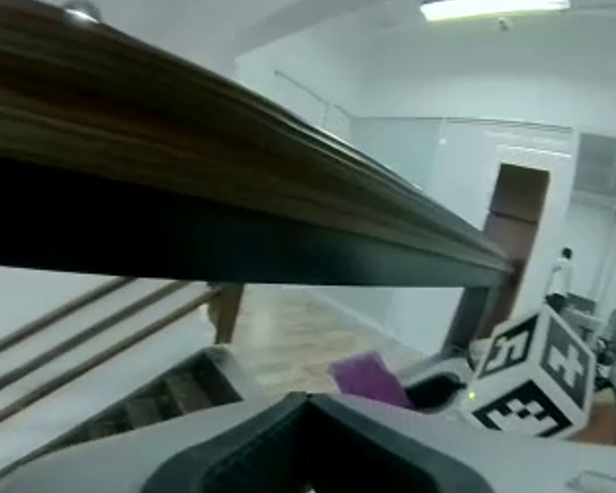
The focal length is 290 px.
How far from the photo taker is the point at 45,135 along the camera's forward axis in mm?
72

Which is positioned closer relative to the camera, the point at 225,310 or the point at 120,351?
the point at 120,351

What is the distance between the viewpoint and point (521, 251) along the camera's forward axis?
0.694m

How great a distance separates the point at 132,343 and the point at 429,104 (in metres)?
3.433

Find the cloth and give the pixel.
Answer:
[370,380]

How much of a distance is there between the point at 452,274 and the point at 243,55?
2.917 metres

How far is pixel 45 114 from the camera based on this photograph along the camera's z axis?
0.071m

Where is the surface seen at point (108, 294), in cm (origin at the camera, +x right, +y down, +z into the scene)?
(-103.2, 24.7, 134.8)

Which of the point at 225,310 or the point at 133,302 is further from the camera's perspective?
the point at 225,310

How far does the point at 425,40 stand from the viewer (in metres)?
2.933

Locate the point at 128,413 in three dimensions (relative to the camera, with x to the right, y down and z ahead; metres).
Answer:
(-0.973, 0.910, 1.328)

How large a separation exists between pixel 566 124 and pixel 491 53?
3.481 ft

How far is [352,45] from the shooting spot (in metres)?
3.264

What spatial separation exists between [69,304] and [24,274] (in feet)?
0.868

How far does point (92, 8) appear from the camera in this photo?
2006 millimetres

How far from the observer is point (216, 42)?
7.279 feet

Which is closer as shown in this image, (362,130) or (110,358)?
(110,358)

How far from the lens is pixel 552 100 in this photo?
2.043 metres
